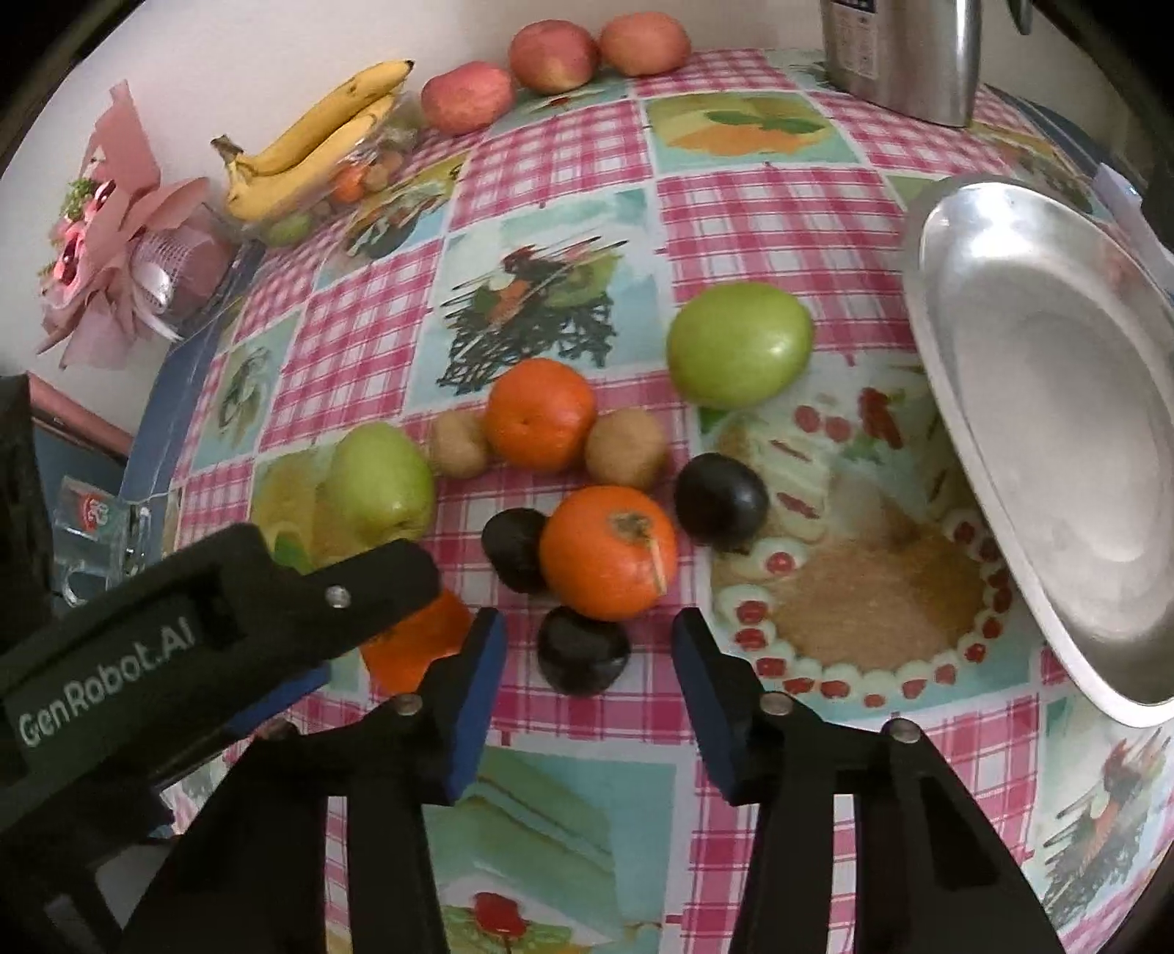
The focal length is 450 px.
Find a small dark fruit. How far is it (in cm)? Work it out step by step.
Position in the image: (723, 501)
Edges: (675, 487), (766, 517)
Apparent size = sqrt((766 - 675)^2 + (517 - 487)^2) = 96 px
Actual size ≈ 2.6 cm
Depth = focal length * actual size / apparent size = 450 * 2.6 / 96 = 12.2 cm
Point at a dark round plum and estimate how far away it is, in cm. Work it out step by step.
Position in the image: (511, 534)
Edges: (513, 508), (513, 590)
Apparent size = 590 - 508 = 82 px
Actual size ≈ 2.5 cm
Depth = focal length * actual size / apparent size = 450 * 2.5 / 82 = 13.7 cm
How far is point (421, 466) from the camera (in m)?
0.149
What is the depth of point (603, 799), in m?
0.118
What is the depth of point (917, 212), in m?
0.105
